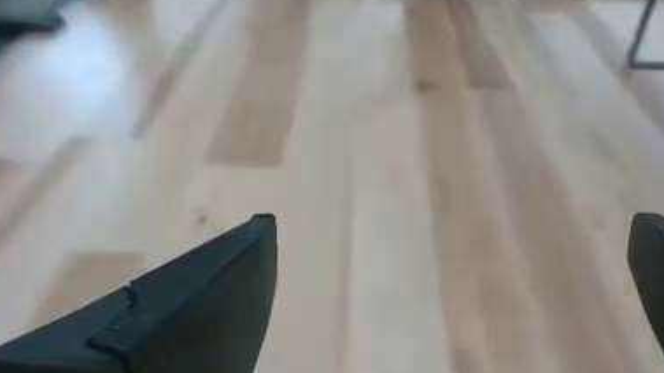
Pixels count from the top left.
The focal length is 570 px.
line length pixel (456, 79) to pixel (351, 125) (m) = 0.111
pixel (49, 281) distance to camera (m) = 0.279
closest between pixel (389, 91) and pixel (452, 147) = pixel (452, 147)
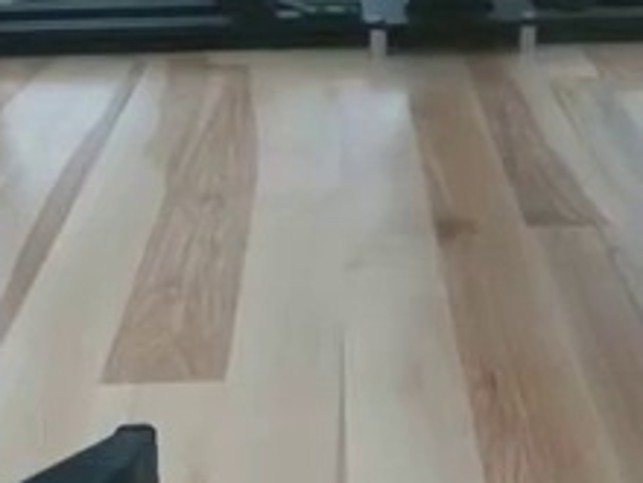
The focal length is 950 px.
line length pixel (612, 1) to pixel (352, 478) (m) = 0.542
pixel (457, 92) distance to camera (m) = 0.611
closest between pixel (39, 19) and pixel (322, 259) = pixel (322, 259)
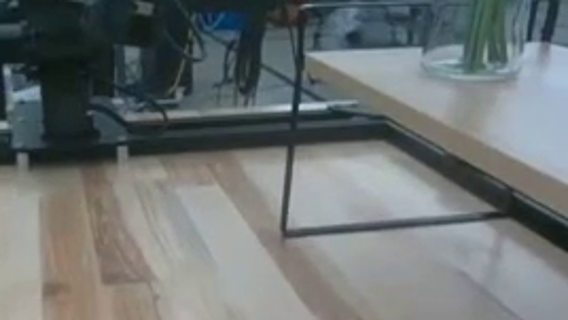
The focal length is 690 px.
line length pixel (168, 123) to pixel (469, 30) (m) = 0.424
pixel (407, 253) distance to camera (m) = 0.558
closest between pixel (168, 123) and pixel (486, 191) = pixel (486, 191)
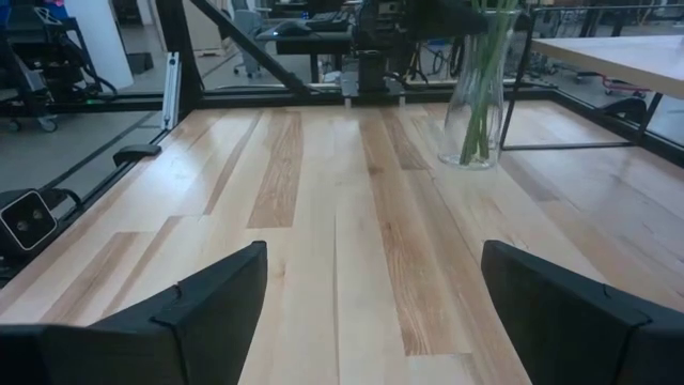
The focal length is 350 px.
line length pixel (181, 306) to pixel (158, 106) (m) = 0.729
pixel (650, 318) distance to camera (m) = 0.060
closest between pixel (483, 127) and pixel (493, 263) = pixel (493, 263)
